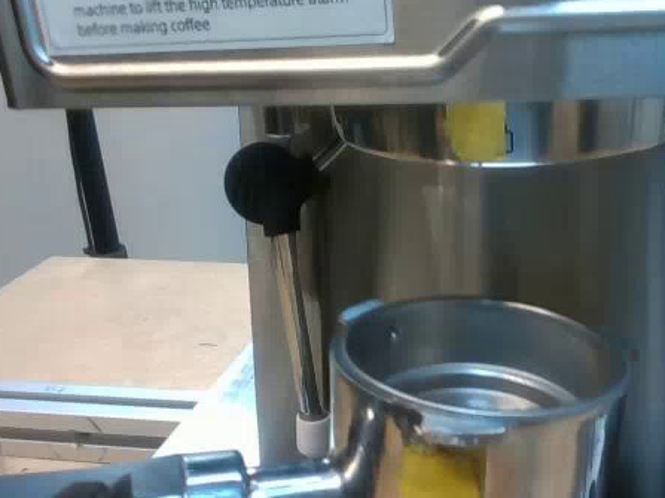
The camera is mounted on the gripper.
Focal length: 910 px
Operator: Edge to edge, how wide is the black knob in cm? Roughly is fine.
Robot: 3cm
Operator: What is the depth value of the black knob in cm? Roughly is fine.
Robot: 29cm
